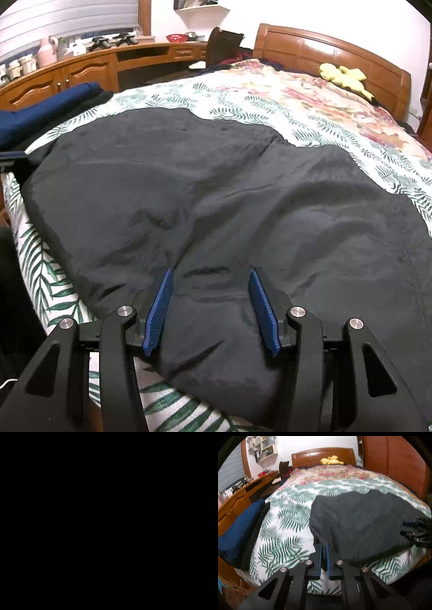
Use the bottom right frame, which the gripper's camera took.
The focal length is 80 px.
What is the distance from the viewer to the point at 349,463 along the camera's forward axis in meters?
1.465

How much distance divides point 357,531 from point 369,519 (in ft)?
0.170

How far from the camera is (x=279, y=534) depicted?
0.235 metres

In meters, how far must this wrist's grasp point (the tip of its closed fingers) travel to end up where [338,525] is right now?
0.061

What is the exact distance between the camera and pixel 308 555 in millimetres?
169

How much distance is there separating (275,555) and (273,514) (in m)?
0.212

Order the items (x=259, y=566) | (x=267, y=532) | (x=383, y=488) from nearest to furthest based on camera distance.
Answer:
(x=259, y=566), (x=267, y=532), (x=383, y=488)

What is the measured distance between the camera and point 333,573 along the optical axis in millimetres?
64

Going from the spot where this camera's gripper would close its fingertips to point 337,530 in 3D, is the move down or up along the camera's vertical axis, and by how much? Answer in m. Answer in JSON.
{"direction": "up", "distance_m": 0.023}

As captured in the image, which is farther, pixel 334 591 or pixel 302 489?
pixel 302 489

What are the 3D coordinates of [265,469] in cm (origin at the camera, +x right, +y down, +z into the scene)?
(-148.4, -140.6, 132.3)

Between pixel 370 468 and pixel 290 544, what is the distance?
1788 millimetres

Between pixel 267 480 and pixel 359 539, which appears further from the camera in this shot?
pixel 267 480

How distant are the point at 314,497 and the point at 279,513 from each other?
0.645 ft

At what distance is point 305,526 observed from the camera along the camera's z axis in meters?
0.247

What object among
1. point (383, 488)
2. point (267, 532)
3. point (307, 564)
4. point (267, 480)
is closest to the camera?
point (307, 564)

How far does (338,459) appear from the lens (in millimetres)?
1394

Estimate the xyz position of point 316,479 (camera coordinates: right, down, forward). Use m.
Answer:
(-0.077, -0.464, 0.740)

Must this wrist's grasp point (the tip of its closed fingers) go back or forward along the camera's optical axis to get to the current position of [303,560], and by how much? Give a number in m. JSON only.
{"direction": "forward", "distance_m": 0.030}

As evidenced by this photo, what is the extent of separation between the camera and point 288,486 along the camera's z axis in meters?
0.721

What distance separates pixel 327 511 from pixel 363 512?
0.093m

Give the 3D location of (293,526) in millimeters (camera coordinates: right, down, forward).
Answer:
(-100, 3, 260)

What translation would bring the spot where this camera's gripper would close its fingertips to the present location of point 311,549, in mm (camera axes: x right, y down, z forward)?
(-28, 20, 50)

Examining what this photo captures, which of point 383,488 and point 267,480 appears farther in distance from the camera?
point 267,480

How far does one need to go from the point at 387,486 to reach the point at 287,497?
0.773m

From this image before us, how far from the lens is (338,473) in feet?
3.027

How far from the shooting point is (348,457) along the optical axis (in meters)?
1.382
